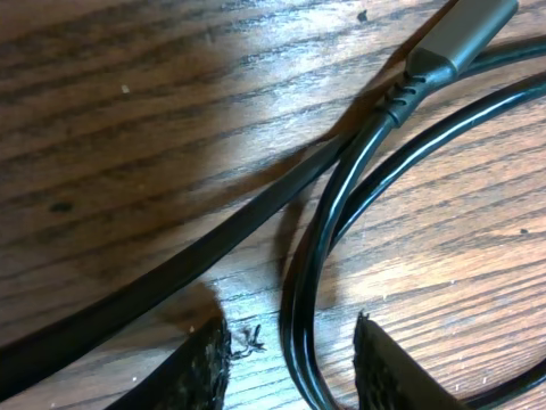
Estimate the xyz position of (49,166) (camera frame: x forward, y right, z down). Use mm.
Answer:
(73, -43, -7)

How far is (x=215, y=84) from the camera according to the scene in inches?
2.95

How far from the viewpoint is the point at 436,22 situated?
8.1cm

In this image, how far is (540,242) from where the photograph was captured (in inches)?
4.60

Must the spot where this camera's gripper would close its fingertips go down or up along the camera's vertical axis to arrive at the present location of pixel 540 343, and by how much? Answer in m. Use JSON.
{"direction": "down", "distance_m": 0.021}

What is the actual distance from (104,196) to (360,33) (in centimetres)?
6.4

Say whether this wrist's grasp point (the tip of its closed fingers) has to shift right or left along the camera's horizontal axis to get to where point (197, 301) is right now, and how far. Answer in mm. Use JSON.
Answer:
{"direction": "left", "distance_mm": 23}

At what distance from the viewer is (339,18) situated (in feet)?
0.25

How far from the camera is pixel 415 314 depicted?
0.11 m

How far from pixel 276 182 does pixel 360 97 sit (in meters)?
0.03

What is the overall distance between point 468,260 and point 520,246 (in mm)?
20

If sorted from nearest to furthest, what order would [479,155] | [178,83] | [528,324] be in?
[178,83], [479,155], [528,324]

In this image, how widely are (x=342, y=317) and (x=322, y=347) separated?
0.01 meters

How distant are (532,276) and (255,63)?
11.8 centimetres

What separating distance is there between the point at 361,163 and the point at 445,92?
29 mm

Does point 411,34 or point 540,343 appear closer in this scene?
point 411,34

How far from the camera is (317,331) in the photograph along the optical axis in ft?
0.35

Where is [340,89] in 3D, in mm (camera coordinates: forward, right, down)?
(81, 15, -26)

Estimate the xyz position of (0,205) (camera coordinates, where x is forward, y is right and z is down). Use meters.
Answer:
(0.074, -0.052, 0.000)

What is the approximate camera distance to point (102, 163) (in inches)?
2.96

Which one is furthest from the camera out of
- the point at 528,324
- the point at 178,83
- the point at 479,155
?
the point at 528,324

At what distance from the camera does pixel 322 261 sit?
91 mm

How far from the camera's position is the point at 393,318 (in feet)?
0.37

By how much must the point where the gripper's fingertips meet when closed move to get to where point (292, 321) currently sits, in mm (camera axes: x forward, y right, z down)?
(3, 1, -3)

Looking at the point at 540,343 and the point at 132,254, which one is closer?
the point at 132,254

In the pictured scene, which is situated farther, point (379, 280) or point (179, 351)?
point (379, 280)

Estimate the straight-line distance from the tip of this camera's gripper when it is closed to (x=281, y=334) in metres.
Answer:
0.007
